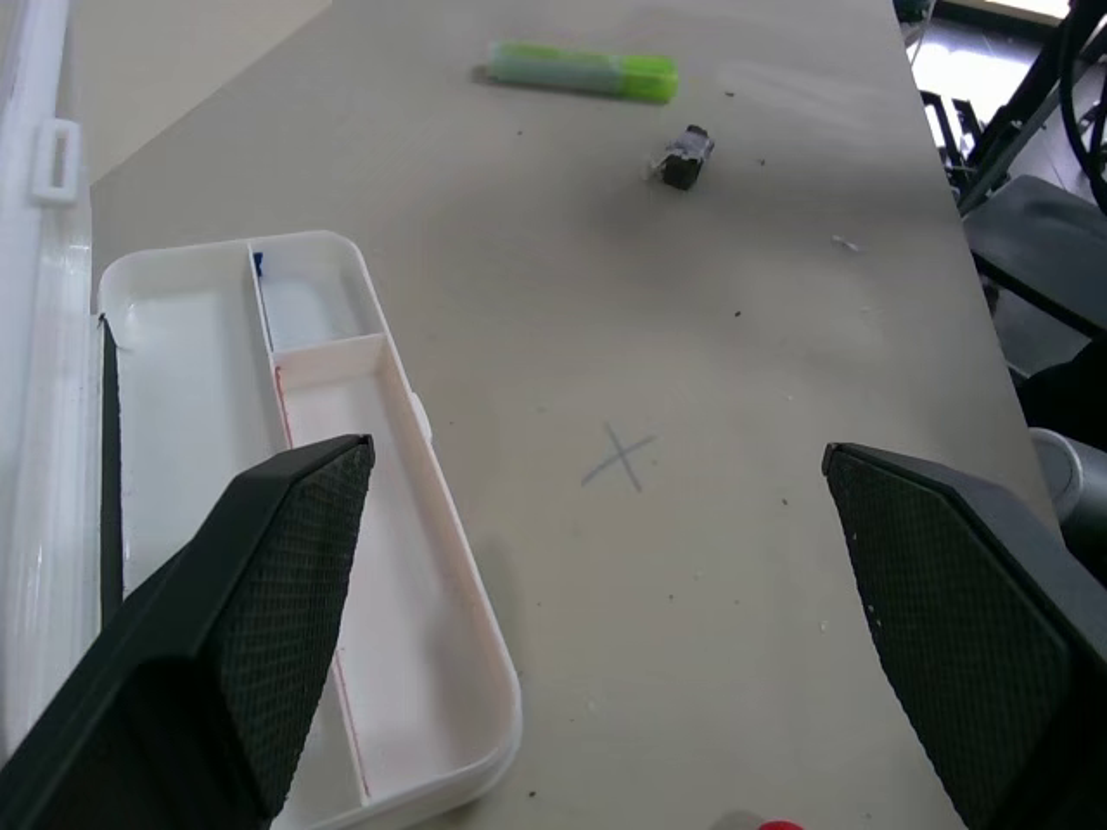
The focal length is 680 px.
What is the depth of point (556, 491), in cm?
19.8
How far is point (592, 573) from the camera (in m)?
0.184
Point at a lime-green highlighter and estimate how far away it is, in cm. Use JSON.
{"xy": [628, 76], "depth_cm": 35.7}
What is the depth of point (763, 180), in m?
0.324
